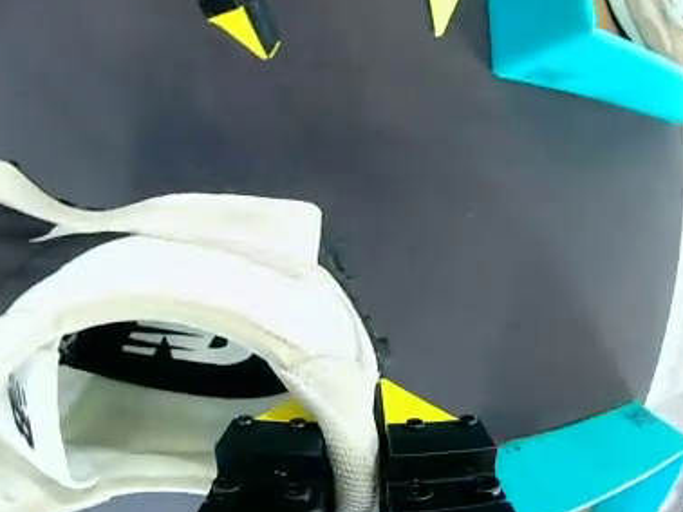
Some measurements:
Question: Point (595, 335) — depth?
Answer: Roughly 38.1 cm from the viewpoint.

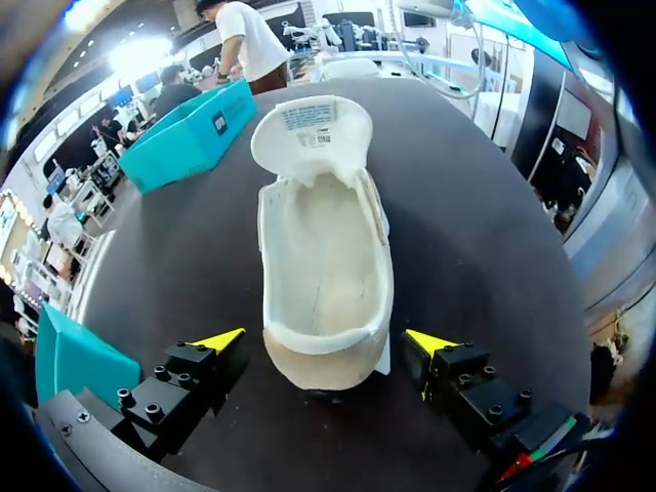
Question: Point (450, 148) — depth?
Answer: Roughly 33.6 cm from the viewpoint.

